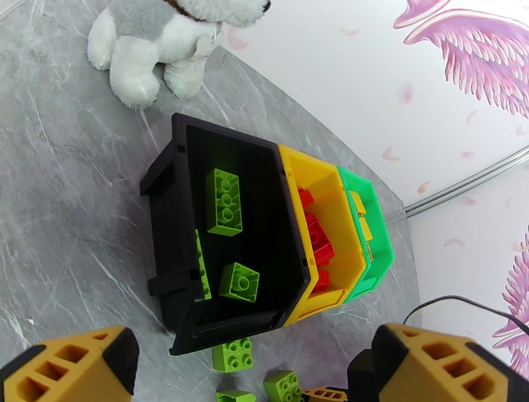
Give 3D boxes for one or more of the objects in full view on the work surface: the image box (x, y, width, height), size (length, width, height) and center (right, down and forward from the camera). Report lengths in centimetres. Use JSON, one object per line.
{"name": "black plastic bin", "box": [141, 114, 168, 241], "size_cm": [17.4, 11.7, 7.9], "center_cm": [-3.9, 3.4, 23.5]}

